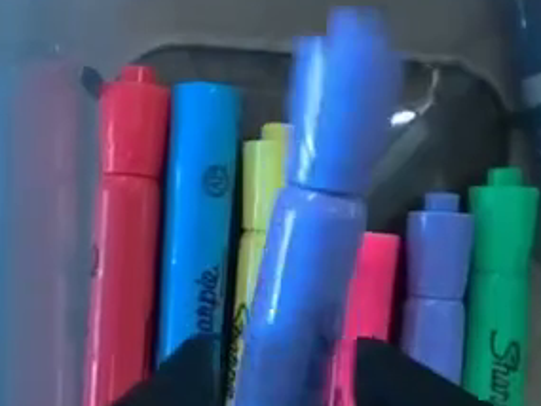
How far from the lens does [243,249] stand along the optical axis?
0.155m

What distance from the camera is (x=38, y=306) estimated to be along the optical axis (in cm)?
16.3

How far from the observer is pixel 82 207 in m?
0.165

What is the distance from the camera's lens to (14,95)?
16.6 cm

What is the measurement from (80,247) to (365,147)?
0.089 m

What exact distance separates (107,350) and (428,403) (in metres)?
0.095

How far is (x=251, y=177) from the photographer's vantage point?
155 millimetres

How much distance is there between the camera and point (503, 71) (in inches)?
7.42

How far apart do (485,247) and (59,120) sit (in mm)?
119

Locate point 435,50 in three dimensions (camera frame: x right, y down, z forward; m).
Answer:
(0.048, -0.044, 0.186)

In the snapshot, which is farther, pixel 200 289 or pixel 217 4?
pixel 217 4

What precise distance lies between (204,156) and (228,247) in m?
0.024

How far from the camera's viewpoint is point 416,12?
186 mm

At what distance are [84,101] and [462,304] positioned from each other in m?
0.114

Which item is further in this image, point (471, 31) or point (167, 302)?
point (471, 31)

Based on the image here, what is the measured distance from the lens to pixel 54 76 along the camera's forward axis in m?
0.168

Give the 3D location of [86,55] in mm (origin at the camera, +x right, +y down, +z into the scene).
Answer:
(-51, -40, 171)

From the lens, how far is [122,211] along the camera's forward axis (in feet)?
0.506

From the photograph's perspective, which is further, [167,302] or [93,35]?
[93,35]

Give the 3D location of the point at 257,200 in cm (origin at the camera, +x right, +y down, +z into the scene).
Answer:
(-0.4, 0.0, 15.3)

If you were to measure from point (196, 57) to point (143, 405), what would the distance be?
0.121 m
